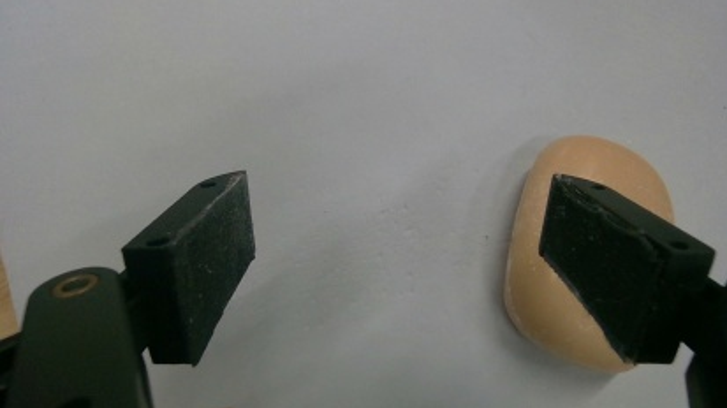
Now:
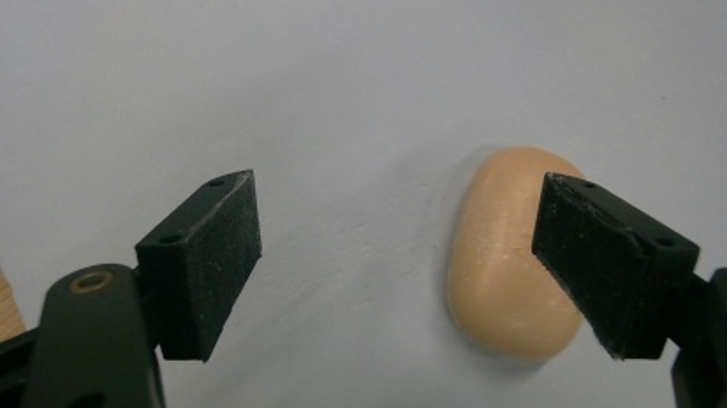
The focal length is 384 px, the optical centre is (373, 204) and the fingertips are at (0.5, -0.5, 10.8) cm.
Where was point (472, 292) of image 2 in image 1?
[539, 285]
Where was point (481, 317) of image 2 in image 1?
[549, 314]
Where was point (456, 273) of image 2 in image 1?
[517, 264]
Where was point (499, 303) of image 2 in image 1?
[566, 301]
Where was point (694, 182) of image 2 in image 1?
out of view
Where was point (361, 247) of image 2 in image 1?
[405, 230]
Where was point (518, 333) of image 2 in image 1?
[591, 336]
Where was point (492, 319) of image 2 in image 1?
[562, 317]
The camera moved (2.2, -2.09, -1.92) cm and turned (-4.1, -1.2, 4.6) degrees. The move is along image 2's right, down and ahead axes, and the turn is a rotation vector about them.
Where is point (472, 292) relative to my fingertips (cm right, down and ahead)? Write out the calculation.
Same point in image 1: (539, 285)
Lens distortion: small
With the camera's turn undone = (539, 285) rotated by (4.1, 1.2, -4.6) degrees = (552, 244)
Shift in x = 552 − 472 = 80 px
Pixels from centre = 552 − 373 = 179 px
Depth = (focal length × move right − pixels from centre × move ahead) / shift = (384 × 2.2 − 179 × (-1.92)) / 80 = (844.8 − (-343.68)) / 80 = 1188.48 / 80 = 14.9 cm
Right of the camera = (x − centre x) × depth / focal length = (472 − 373) × 14.9 / 384 = 3.8 cm
Down from the camera = (y − centre y) × depth / focal length = (292 − 204) × 14.9 / 384 = 3.4 cm
Offset = (right, down, depth) − fingertips = (3.8, 3.4, 14.9) − (0.5, -0.5, 10.8) = (3.3, 3.9, 4.1) cm
If I closed now, would that point be between the fingertips? no
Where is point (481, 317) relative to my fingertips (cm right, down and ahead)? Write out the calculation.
Same point in image 1: (549, 314)
Lens distortion: small
With the camera's turn undone = (549, 314) rotated by (4.1, 1.2, -4.6) degrees = (563, 271)
Shift in x = 563 − 481 = 82 px
Pixels from centre = 563 − 373 = 190 px
Depth = (focal length × move right − pixels from centre × move ahead) / shift = (384 × 2.2 − 190 × (-1.92)) / 82 = (844.8 − (-364.8)) / 82 = 1209.6 / 82 = 14.8 cm
Right of the camera = (x − centre x) × depth / focal length = (481 − 373) × 14.8 / 384 = 4.2 cm
Down from the camera = (y − centre y) × depth / focal length = (317 − 204) × 14.8 / 384 = 4.4 cm
Offset = (right, down, depth) − fingertips = (4.2, 4.4, 14.8) − (0.5, -0.5, 10.8) = (3.7, 4.9, 4.0) cm
If I closed now, would that point be between the fingertips? no
